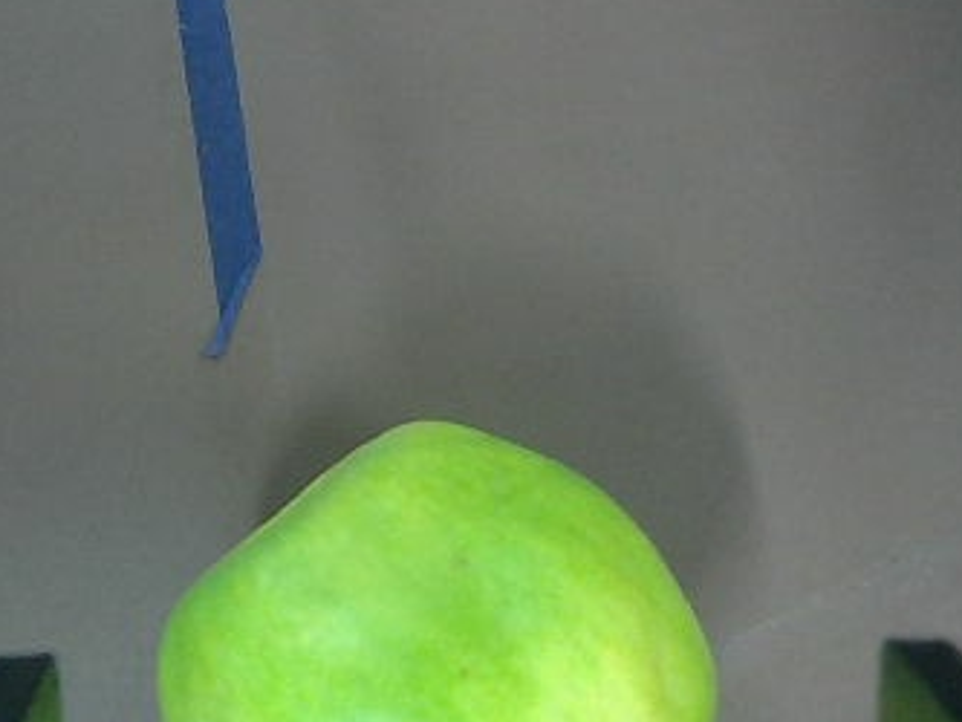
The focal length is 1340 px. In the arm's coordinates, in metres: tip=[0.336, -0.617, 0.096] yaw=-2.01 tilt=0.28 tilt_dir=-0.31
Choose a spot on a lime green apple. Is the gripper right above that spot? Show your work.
Lime green apple: pixel (443, 677)
Where the gripper would land: (455, 629)
Offset right in the picture ≈ -0.002 m
Offset up in the picture ≈ -0.007 m
Picture right, in the arm's axes = (cos(yaw), sin(yaw)) = (cos(-2.01), sin(-2.01)) = (-0.425, -0.905)
Picture up, in the arm's axes = (-sin(yaw), cos(yaw)) = (0.905, -0.425)
Move = offset right × picture right + offset up × picture up = -0.002 × (-0.425, -0.905) + (-0.007) × (0.905, -0.425) = (-0.005, 0.005) m
Target = tip + move = (0.336, -0.617) + (-0.005, 0.005) = (0.331, -0.612) m
Length of the move = √((-0.005)² + 0.005²) = 0.007 m
Lined up (within 0.02 m)? 0.007 < 0.02, so yes
